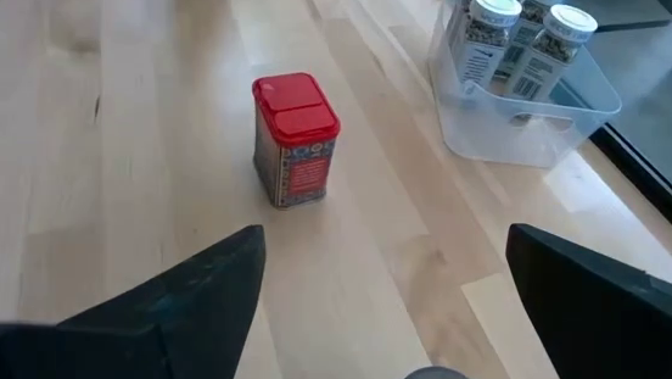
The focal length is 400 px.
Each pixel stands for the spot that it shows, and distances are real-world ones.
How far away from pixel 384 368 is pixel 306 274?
81mm

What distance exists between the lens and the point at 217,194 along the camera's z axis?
12.38 inches

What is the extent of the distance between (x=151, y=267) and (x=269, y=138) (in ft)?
0.388

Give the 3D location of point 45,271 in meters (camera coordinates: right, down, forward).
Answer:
(-0.187, 0.053, 0.260)

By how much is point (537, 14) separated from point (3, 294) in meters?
0.493

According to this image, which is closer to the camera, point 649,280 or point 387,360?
point 649,280

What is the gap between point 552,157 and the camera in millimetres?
376

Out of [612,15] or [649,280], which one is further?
[612,15]

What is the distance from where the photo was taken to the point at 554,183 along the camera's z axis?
0.377 metres

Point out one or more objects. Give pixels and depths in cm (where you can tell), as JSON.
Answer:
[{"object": "clear tray", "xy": [531, 126]}, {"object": "red spice tin", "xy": [294, 140], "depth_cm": 25.7}, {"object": "white-lidded jars", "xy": [513, 22], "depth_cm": 35.2}]

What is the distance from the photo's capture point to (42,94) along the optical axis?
1.155ft

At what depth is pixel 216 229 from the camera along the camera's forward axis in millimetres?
296

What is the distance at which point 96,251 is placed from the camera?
0.894ft

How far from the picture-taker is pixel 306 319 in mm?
265

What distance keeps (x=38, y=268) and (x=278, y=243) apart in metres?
0.154

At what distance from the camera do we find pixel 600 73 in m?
0.369

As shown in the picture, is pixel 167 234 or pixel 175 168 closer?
pixel 167 234

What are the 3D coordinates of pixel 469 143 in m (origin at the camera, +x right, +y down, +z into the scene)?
(0.126, -0.044, 0.371)
